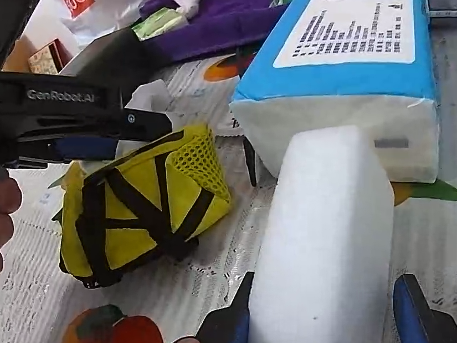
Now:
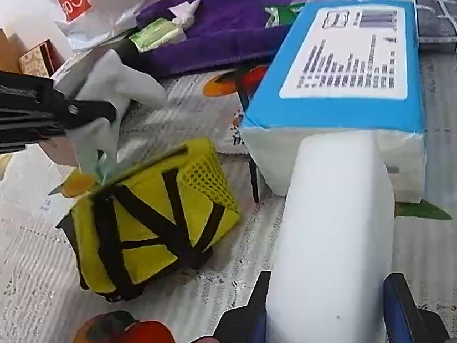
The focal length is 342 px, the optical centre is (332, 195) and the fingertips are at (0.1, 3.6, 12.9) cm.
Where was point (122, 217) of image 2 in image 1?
[110, 202]
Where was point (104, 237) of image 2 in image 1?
[86, 220]
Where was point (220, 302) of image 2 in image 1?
[211, 296]
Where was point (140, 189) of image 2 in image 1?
[132, 173]
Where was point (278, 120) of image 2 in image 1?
[271, 91]
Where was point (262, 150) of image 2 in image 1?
[255, 125]
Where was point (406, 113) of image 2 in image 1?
[414, 77]
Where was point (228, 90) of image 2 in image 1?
[230, 74]
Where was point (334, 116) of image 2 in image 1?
[333, 84]
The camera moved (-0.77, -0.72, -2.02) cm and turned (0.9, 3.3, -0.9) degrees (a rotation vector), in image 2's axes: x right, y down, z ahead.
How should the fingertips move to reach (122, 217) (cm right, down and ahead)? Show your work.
In image 1: (110, 202)
Lens distortion: too large to triangulate
Estimated depth ≈ 17.0 cm
Right of the camera ≈ -12.1 cm
Down from the camera ≈ 1.3 cm
From the fingertips = (right, down, depth) - fingertips = (-12.1, 1.3, 17.0) - (0.1, 3.6, 12.9) = (-12.2, -2.3, 4.1) cm
If I closed now, would that point be between the fingertips? no
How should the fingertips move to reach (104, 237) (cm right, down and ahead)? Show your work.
In image 1: (86, 220)
Lens distortion: too large to triangulate
Estimated depth ≈ 16.1 cm
Right of the camera ≈ -12.9 cm
Down from the camera ≈ 2.4 cm
From the fingertips = (right, down, depth) - fingertips = (-12.9, 2.4, 16.1) - (0.1, 3.6, 12.9) = (-13.0, -1.2, 3.2) cm
If I closed now, would that point be between the fingertips? no
